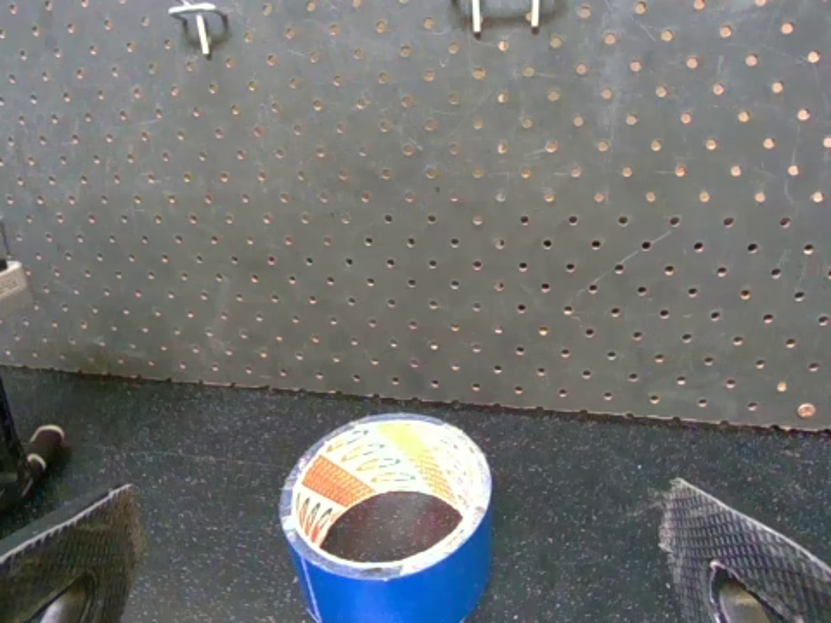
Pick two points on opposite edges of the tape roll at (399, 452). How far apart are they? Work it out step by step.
Real size ≈ 8.3 cm
Opposite edges: (281, 518), (490, 518)
Apparent size = 490 - 281 = 209 px
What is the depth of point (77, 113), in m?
0.350
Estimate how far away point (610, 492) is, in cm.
28.7
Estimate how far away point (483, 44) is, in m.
0.280
